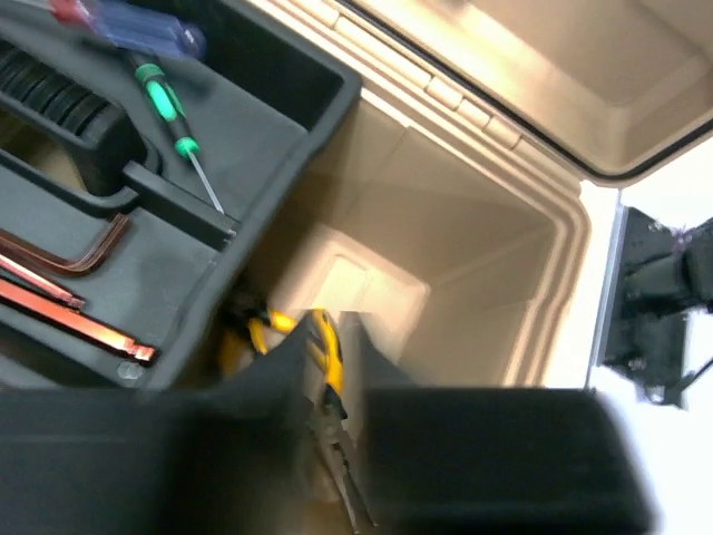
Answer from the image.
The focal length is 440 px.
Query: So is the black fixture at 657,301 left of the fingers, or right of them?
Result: Right.
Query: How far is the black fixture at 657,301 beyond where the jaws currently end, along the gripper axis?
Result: 17.6 cm.
